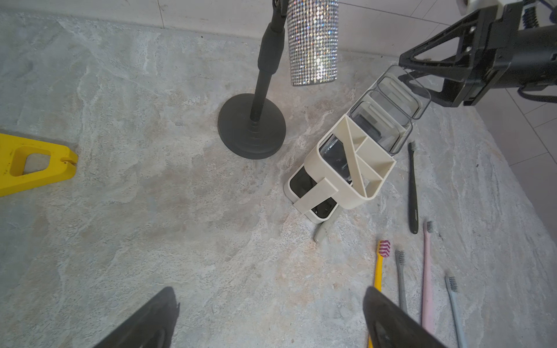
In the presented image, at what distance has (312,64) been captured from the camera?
0.494ft

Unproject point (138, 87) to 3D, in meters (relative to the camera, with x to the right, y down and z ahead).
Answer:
(-0.203, -0.137, 0.300)

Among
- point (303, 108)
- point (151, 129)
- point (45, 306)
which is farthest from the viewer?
point (303, 108)

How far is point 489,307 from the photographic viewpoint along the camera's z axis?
0.32 m

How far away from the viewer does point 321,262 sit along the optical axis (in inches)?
10.81

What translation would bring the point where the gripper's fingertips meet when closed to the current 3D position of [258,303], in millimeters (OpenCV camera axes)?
(-15, 88, 143)

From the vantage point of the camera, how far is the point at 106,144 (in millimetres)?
260

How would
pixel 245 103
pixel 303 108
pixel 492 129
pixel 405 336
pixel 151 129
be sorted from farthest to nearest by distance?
pixel 492 129 → pixel 303 108 → pixel 245 103 → pixel 151 129 → pixel 405 336

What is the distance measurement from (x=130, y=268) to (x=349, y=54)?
564mm

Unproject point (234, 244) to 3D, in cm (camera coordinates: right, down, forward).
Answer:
(-4.8, 7.6, 25.5)

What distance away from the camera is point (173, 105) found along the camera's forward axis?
0.30 m

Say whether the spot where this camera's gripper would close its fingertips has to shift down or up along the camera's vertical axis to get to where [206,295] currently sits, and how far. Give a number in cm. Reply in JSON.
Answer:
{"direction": "down", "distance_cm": 7.3}

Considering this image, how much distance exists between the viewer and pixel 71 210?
8.88 inches

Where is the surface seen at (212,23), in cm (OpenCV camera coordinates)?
(-11.5, -29.3, 38.3)

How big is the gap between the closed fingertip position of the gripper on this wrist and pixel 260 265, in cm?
16.7

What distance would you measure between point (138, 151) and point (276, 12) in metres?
0.23

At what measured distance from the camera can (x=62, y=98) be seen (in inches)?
10.51

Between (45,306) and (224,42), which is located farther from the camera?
(224,42)

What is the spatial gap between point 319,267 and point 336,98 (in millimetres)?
309

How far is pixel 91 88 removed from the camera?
282 millimetres

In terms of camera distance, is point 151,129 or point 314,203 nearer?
point 314,203

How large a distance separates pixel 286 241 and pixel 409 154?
0.32 m

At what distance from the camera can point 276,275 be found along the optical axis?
0.26 meters

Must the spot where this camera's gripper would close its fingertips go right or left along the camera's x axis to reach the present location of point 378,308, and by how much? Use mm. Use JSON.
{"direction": "right", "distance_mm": 45}

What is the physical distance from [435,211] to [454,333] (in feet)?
0.58

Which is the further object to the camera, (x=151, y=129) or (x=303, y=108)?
(x=303, y=108)

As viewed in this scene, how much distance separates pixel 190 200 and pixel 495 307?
51.0 cm
